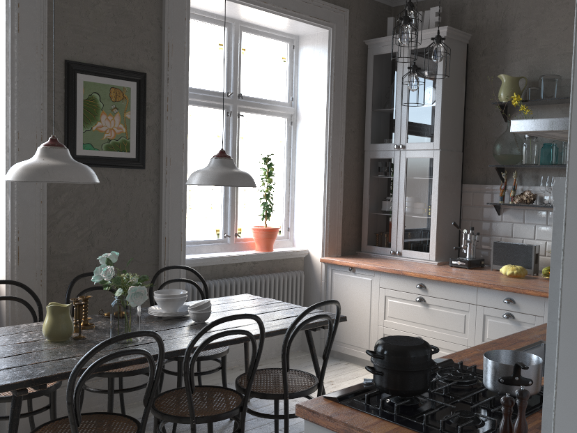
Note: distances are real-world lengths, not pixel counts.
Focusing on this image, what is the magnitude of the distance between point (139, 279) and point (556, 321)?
2.12 meters

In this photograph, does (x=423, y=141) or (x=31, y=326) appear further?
(x=423, y=141)

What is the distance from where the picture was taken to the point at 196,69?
8.99 metres

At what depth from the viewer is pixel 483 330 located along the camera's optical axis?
412cm

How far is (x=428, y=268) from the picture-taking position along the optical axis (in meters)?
4.72

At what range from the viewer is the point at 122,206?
4032mm

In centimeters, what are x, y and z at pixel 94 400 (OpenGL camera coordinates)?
(-121, -115, -397)

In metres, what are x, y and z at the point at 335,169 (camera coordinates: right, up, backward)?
(0.40, 0.40, -5.29)

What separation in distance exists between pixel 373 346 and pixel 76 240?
2.36 metres

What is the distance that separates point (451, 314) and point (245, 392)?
198cm

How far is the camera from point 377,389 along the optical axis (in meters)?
1.87

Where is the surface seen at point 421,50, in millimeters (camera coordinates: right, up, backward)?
(1095, 1363, -5009)

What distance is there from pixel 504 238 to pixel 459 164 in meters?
0.72

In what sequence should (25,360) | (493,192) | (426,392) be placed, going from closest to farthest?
1. (426,392)
2. (25,360)
3. (493,192)

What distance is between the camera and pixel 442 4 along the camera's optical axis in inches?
209

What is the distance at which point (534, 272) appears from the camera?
14.5ft

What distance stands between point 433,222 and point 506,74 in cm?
133

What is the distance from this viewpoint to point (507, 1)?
485 cm

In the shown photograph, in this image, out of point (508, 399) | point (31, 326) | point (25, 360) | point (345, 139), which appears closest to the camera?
point (508, 399)

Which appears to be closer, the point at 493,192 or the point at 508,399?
the point at 508,399

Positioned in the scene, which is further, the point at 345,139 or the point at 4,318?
the point at 345,139

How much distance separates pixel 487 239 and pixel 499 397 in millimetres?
3309

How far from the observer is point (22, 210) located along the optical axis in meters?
3.60
